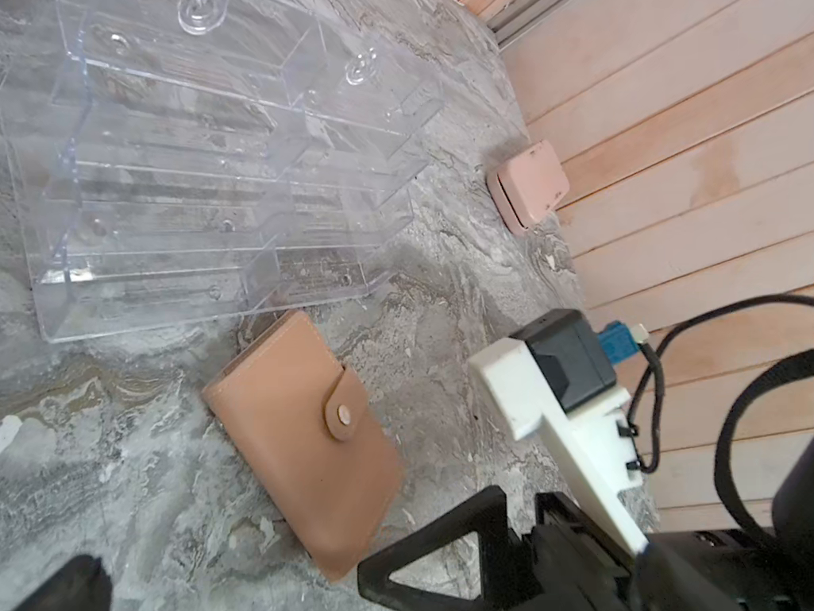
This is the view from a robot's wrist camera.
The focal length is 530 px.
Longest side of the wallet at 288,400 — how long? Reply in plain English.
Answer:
Approximately 10.8 centimetres.
